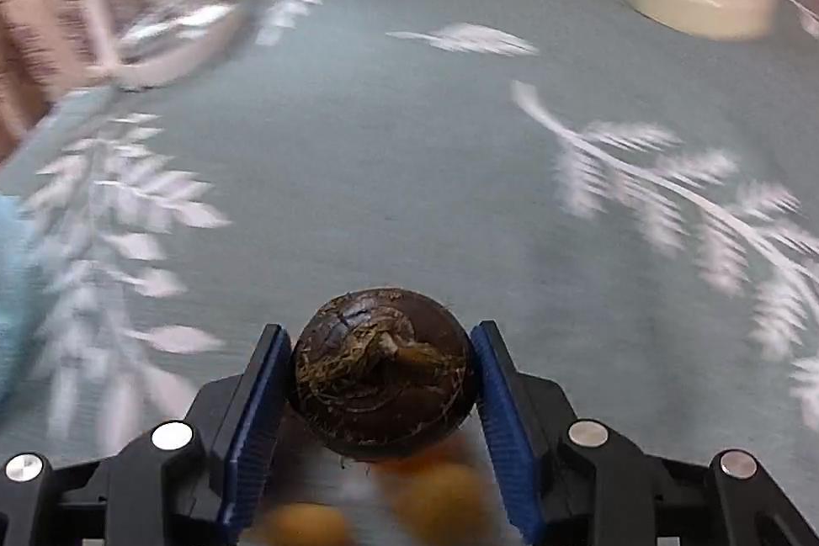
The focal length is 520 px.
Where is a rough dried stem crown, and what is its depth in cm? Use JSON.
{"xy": [385, 378], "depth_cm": 10.0}
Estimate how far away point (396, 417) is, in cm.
10.0
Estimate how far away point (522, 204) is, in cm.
23.6
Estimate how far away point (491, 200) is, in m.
0.243
